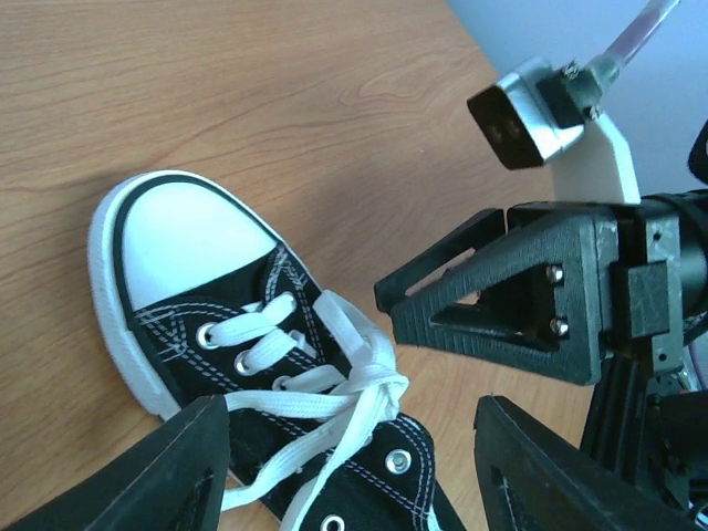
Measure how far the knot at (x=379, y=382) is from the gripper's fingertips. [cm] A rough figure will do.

5

